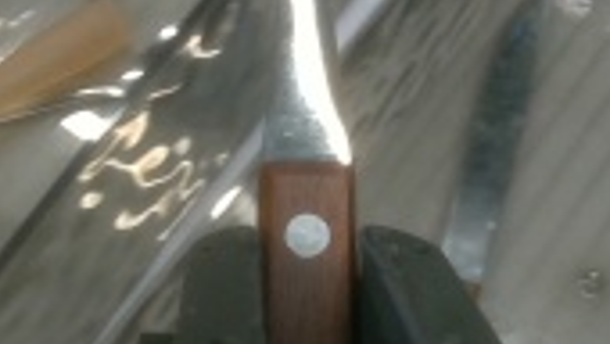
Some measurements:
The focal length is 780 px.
- depth from camera for the point at x=443, y=59
A: 9 cm B: 26 cm C: 42 cm D: 16 cm
- B
- depth check: the point at x=245, y=26 beyond the point at x=324, y=195?
A: No B: Yes
- B
- Tell me the distance between the point at x=105, y=155 and the point at x=324, y=195.
A: 5 cm B: 11 cm
- B
- camera to the point at x=105, y=155 distance pls
A: 6 cm B: 18 cm C: 4 cm D: 11 cm
- B
- Need depth of the point at x=482, y=59 from the camera.
A: 101 cm B: 52 cm C: 26 cm D: 13 cm
- C
- What is the distance between the camera and the point at x=191, y=77?
A: 20 cm B: 40 cm
- A
